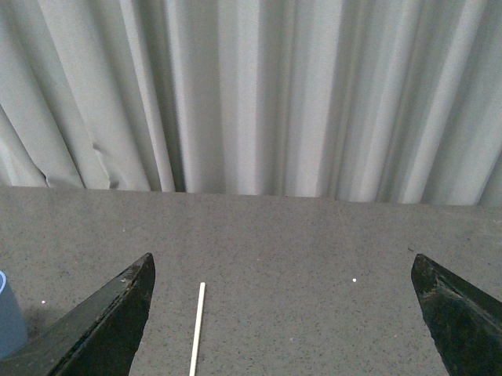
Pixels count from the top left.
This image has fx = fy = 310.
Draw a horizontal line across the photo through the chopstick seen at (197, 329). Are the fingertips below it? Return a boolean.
False.
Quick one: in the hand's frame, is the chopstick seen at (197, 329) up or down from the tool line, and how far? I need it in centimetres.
Go 28.0 cm down.
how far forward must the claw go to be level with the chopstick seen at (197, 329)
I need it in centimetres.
Looks like 17.8 cm.
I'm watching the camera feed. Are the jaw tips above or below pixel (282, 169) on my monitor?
The jaw tips appear below pixel (282, 169) in the shot.
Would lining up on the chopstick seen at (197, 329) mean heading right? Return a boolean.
false
